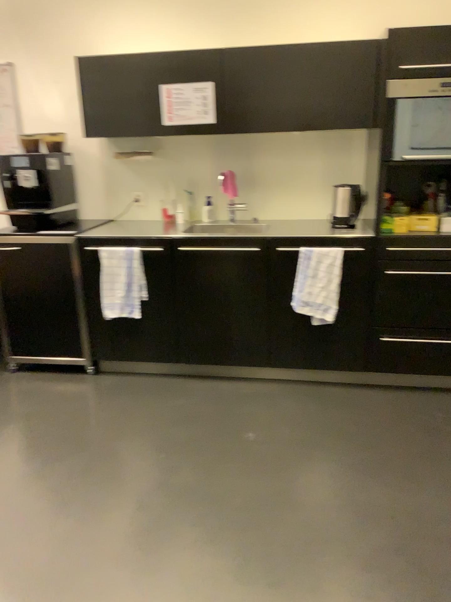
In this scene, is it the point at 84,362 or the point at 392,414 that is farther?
the point at 84,362

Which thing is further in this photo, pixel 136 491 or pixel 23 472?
pixel 23 472

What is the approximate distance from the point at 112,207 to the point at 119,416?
1475 millimetres

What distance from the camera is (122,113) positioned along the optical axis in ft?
9.50

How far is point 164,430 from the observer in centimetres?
252

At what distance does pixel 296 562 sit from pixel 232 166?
7.64 feet

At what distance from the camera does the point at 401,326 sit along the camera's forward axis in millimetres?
2789

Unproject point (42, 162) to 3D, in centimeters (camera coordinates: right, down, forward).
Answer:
(-117, -85, 322)

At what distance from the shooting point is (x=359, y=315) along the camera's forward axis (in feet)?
9.16

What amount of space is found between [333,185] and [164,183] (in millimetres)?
1100

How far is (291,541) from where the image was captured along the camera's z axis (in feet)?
5.90

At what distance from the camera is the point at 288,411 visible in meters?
2.68

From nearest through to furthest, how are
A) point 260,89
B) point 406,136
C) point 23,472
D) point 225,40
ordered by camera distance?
1. point 23,472
2. point 406,136
3. point 260,89
4. point 225,40

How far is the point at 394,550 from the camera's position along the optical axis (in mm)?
1754

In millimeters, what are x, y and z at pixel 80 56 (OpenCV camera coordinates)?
(-841, -1382, 2910)

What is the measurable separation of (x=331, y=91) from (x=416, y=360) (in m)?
1.56

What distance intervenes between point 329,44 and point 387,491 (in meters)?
2.22

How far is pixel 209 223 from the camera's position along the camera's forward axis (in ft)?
10.6

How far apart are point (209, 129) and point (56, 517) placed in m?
2.10

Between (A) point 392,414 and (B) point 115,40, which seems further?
(B) point 115,40

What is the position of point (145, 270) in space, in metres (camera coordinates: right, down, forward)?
(-0.45, -0.14, 2.88)

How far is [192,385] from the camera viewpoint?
299 centimetres

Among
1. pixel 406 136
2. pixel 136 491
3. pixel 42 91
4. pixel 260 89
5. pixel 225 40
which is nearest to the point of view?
pixel 136 491
